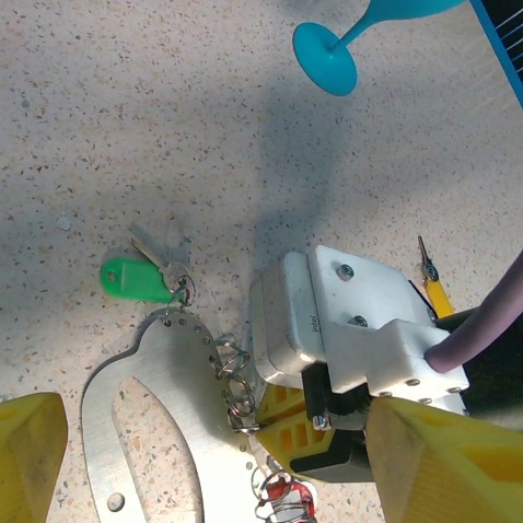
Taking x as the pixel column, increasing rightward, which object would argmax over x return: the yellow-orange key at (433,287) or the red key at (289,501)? The yellow-orange key
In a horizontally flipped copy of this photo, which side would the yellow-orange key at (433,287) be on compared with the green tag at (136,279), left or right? Left
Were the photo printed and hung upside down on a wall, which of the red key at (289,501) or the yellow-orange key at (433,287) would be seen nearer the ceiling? The red key
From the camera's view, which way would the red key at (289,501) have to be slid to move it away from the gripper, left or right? Right
